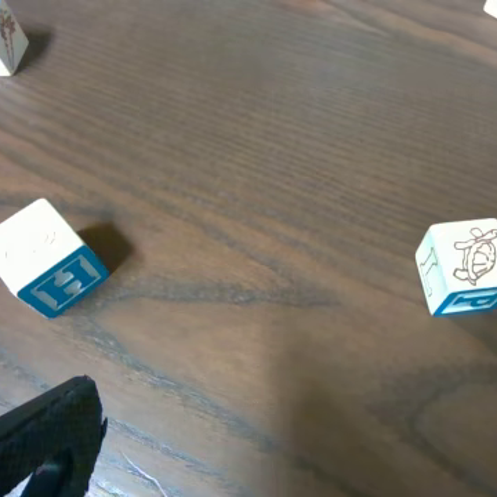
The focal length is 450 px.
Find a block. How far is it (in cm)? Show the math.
Pixel: (50, 269)
Edges: (9, 218), (75, 301)
Size in the image = √((75 − 9)² + (301 − 218)²) = 106 px
Physical size ≈ 4.1 cm
Distance from the camera = focal length × physical size ÷ size in the image = 450 × 4.1 ÷ 106 = 17.4 cm
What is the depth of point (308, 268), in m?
0.20
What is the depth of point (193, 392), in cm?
17.6
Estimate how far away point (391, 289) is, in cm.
20.0
